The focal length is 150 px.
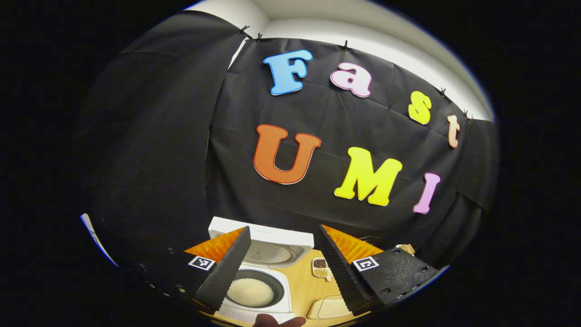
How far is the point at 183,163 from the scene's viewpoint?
0.579 meters

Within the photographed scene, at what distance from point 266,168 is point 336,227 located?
0.525 meters

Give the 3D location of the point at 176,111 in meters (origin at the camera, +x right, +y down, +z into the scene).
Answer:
(-0.517, -0.273, 0.462)

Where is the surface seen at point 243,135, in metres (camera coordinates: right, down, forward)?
(-0.245, -0.174, 0.701)

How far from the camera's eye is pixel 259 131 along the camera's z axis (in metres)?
0.694

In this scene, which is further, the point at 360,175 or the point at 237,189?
the point at 237,189

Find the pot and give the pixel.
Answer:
(249, 291)

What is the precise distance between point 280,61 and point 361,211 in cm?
102.1

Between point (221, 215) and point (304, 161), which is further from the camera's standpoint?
point (221, 215)

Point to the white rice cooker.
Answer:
[254,309]

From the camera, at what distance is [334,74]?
1.914ft

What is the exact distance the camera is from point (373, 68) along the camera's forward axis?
0.533 metres

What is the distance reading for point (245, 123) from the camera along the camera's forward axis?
27.23 inches

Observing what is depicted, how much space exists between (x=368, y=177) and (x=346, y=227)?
33.3 centimetres

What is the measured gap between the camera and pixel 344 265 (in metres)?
0.070

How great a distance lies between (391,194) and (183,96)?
1.169 meters

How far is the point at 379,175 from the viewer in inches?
25.11

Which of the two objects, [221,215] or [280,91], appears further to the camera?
[221,215]

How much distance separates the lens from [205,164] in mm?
717
